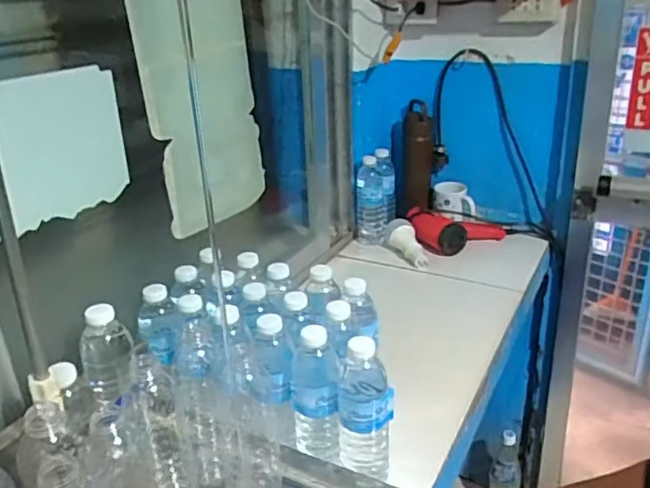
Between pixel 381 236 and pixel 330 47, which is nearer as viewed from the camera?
pixel 330 47

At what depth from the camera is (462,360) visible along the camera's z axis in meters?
1.247

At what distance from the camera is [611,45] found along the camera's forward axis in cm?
119.8

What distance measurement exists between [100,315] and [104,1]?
2.060 feet

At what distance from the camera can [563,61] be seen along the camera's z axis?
3.982 ft

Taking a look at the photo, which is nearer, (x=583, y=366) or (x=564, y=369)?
(x=564, y=369)

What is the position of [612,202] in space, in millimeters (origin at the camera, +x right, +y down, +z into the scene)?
(594, -85, 1203)

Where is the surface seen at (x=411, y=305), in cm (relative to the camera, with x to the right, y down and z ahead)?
(17.5, 12.5, 119.3)

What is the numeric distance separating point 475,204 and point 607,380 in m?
1.134

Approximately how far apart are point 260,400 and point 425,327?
0.558 m

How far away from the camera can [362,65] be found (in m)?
1.200

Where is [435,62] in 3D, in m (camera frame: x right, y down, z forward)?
(0.260, -0.426, 1.369)

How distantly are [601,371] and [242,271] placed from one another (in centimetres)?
169.7

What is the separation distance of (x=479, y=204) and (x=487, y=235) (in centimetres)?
11.1

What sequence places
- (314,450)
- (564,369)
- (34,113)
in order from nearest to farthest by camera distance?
1. (34,113)
2. (314,450)
3. (564,369)

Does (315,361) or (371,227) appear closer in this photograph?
(315,361)

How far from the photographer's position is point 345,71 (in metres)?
1.205

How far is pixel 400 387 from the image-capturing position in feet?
4.125

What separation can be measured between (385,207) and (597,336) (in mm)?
1339

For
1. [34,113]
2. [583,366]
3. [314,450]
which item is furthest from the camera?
[583,366]

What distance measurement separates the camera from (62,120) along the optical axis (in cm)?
68.7

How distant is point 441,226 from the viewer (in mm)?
1291

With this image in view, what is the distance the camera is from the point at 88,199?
0.748 meters
